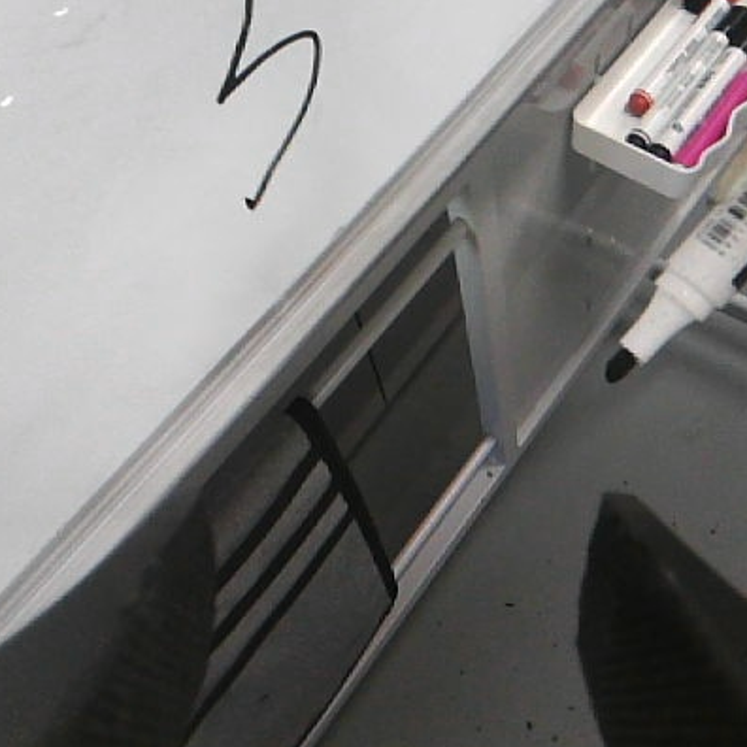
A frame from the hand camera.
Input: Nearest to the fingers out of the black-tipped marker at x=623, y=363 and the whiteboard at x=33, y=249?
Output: the black-tipped marker
